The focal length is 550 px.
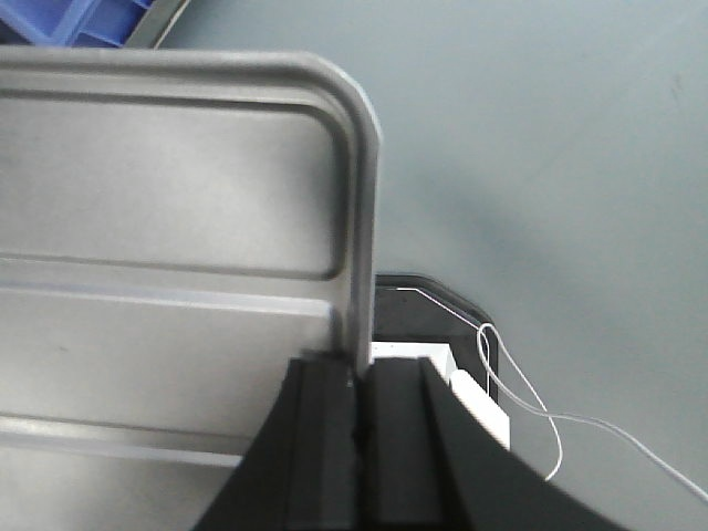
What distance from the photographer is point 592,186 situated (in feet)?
2.920

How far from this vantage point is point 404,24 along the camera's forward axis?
0.952 m

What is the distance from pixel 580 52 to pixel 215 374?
2.945ft

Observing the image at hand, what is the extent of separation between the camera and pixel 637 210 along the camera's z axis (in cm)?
91.9

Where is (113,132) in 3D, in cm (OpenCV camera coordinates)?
(-5.1, -2.4, 11.5)

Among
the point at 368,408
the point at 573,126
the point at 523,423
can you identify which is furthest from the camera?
the point at 523,423

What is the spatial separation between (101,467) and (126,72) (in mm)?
100

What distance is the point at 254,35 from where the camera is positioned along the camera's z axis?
4.166ft

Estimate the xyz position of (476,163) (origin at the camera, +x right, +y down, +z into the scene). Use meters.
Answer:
(0.201, -0.138, 0.900)

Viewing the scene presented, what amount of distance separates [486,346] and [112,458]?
3.807 feet

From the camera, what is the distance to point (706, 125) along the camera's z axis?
950 millimetres

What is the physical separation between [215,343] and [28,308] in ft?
0.149

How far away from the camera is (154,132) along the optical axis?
0.115 m

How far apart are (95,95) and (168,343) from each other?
0.057m

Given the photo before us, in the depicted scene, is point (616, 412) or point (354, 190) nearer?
point (354, 190)

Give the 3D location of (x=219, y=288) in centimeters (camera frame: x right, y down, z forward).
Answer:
(-3.1, 0.9, 12.3)

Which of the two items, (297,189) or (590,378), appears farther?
(590,378)

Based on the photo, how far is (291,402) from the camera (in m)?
0.095

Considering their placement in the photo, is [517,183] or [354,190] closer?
[354,190]

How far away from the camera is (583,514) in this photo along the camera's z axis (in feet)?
0.219

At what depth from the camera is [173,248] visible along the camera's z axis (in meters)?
0.121

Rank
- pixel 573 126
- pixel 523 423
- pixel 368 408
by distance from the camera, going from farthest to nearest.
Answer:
pixel 523 423 → pixel 573 126 → pixel 368 408

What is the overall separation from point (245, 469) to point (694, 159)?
109.7 centimetres
